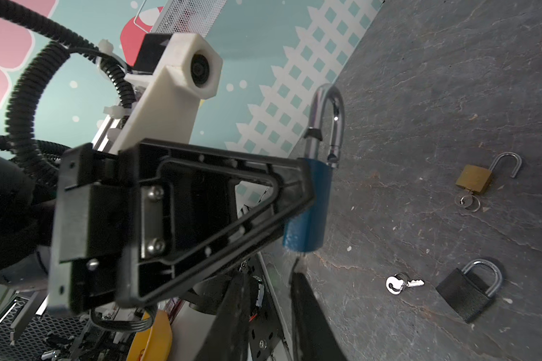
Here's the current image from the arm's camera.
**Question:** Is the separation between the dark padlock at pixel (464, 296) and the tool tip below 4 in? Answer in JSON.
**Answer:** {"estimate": false}

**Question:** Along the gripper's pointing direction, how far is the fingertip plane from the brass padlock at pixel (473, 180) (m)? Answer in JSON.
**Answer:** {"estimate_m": 0.148}

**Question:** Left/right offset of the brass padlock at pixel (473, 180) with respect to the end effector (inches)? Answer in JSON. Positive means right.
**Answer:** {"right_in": 8.4}

